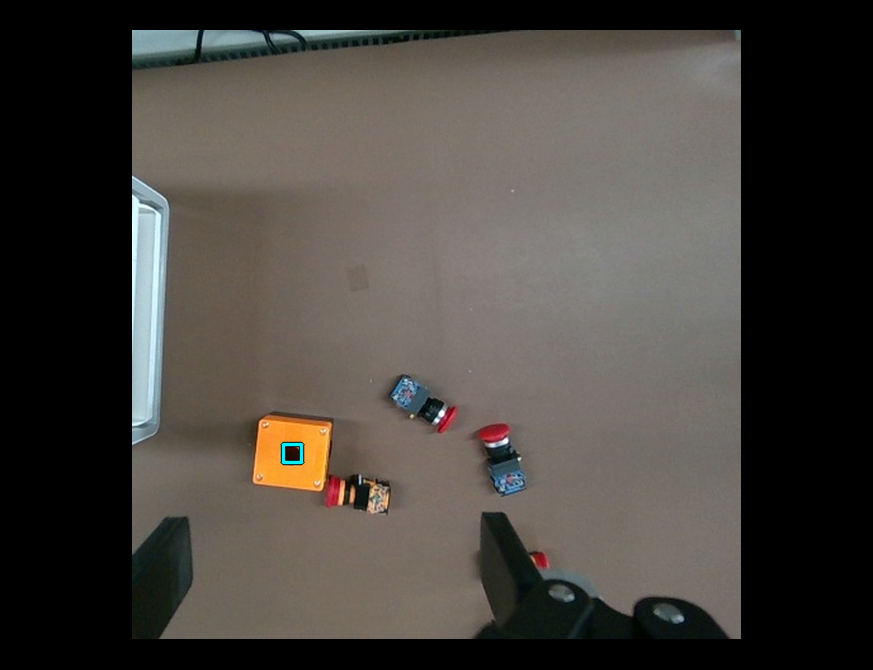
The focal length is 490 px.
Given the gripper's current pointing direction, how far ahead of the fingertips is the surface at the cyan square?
37.4 cm
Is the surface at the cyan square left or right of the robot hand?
left
